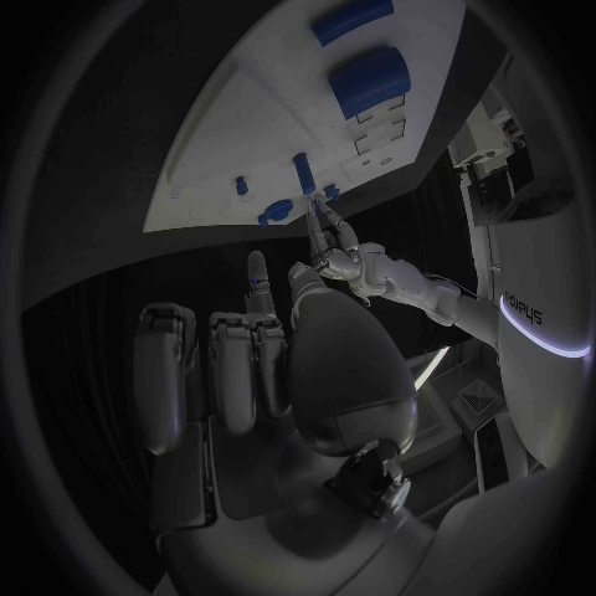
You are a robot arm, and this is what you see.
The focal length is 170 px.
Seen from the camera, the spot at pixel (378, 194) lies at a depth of 0.52 m.
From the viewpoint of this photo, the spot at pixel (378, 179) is 0.37 m away.
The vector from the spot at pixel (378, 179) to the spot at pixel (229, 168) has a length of 0.39 m.
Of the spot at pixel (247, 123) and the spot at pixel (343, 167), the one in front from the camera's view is the spot at pixel (247, 123).
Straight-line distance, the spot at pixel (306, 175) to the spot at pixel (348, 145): 0.09 m.
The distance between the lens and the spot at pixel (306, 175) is 0.17 m.
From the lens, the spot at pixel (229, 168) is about 0.14 m away.
